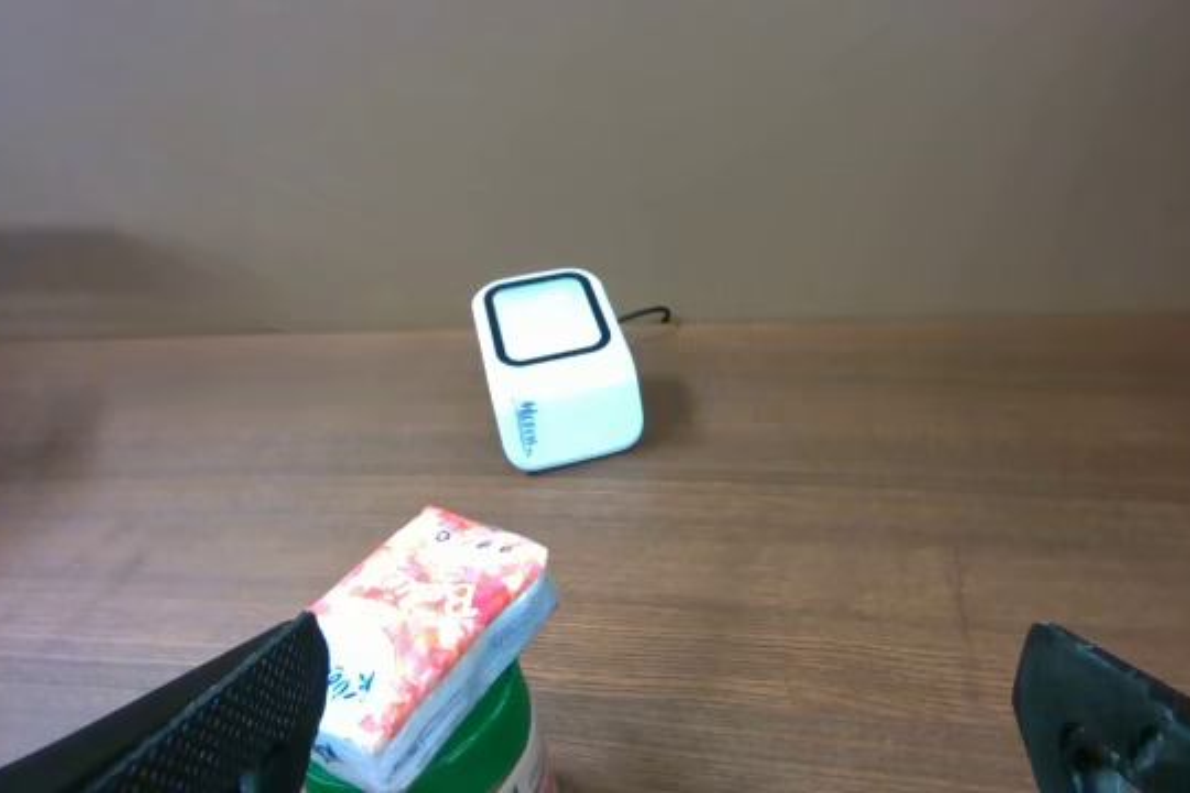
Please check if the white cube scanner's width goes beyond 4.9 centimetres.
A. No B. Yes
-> B
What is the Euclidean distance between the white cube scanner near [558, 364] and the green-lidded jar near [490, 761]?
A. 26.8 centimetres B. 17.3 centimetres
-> A
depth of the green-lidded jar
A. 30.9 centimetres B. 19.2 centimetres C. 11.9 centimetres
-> B
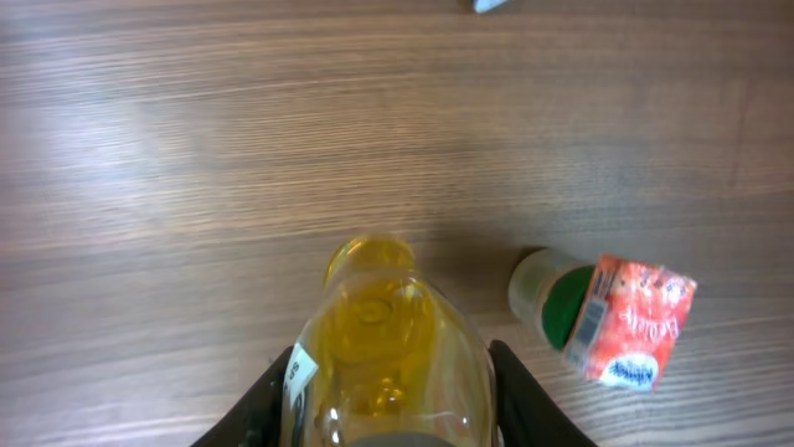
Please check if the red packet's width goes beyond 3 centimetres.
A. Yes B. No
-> A
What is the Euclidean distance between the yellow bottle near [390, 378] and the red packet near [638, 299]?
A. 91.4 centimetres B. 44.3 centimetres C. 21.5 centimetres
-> C
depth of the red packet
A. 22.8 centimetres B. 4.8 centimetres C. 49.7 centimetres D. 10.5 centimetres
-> A
